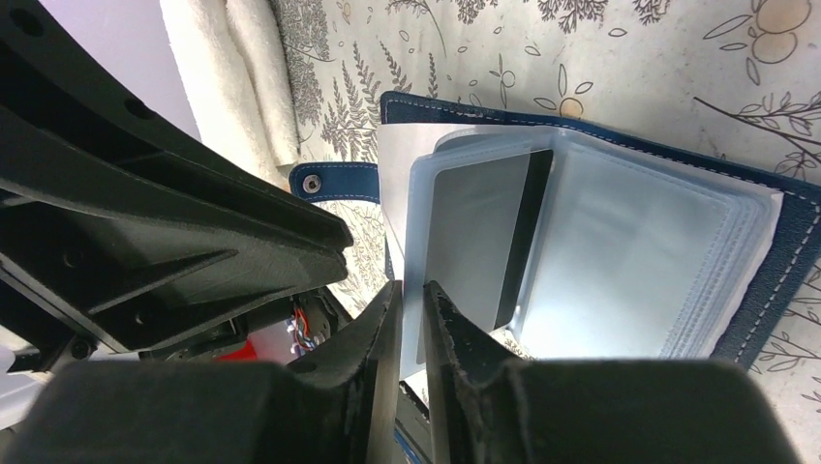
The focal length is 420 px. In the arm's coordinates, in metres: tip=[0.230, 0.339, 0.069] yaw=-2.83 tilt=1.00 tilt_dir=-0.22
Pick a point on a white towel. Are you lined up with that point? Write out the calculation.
White towel: pixel (224, 33)
Going straight down, the gripper lands at: (472, 264)
Offset right in the picture: about -0.265 m
Offset up in the picture: about 0.090 m
Picture right, in the arm's axes = (cos(yaw), sin(yaw)) = (cos(-2.83), sin(-2.83)) = (-0.952, -0.307)
Picture up, in the arm's axes = (-sin(yaw), cos(yaw)) = (0.307, -0.952)
Move = offset right * picture right + offset up * picture up = -0.265 * (-0.952, -0.307) + 0.090 * (0.307, -0.952) = (0.280, -0.004) m
Goal = tip + move = (0.230, 0.339) + (0.280, -0.004) = (0.510, 0.335) m
Length of the move = sqrt(0.280^2 + (-0.004)^2) = 0.280 m
Lined up (within 0.02 m)? 0.280 >= 0.02, so no
